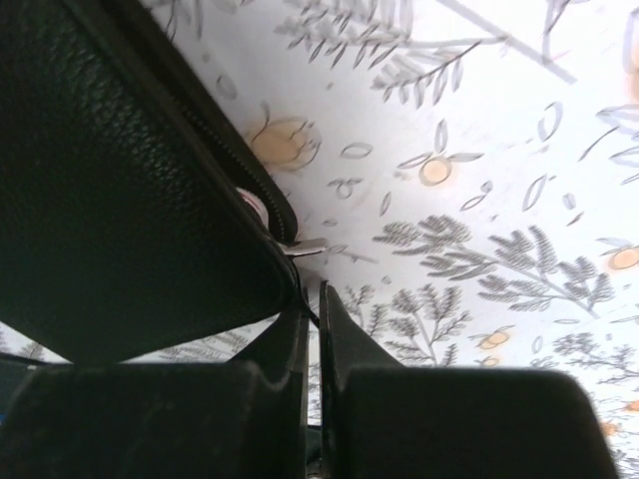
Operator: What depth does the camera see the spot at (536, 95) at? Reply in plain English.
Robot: Roughly 10.4 cm from the viewpoint.
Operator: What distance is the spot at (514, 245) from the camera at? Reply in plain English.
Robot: 14.0 cm, roughly.
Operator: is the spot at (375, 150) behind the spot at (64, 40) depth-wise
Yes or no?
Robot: yes
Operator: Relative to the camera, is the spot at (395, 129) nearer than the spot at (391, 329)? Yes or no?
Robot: yes
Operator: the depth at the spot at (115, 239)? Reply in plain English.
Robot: About 11.7 cm from the camera.
